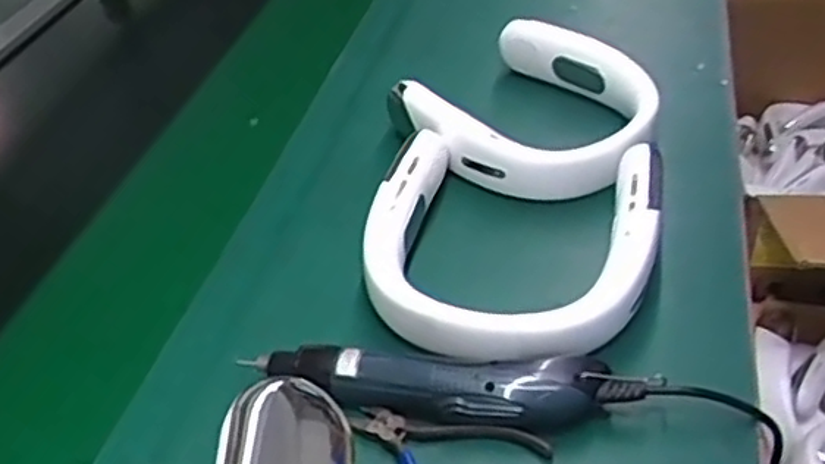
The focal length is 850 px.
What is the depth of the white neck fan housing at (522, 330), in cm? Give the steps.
Edge pixels: (362, 245), (658, 245)
Physical size across the view ≈ 20.4 cm
Size in pixels = 658 - 362 = 296 px
Distance = focal length * physical size / size in pixels = 850 * 20.4 / 296 = 58.6 cm
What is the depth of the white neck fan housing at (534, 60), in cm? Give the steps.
Edge pixels: (389, 108), (658, 108)
Physical size across the view ≈ 23.2 cm
Size in pixels = 658 - 389 = 269 px
Distance = focal length * physical size / size in pixels = 850 * 23.2 / 269 = 73.3 cm
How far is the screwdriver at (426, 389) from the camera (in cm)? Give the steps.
Edge pixels: (236, 364), (666, 383)
Physical size across the view ≈ 26.0 cm
Size in pixels = sqrt((666 - 236)^2 + (383 - 364)^2) = 430 px
Distance = focal length * physical size / size in pixels = 850 * 26.0 / 430 = 51.4 cm
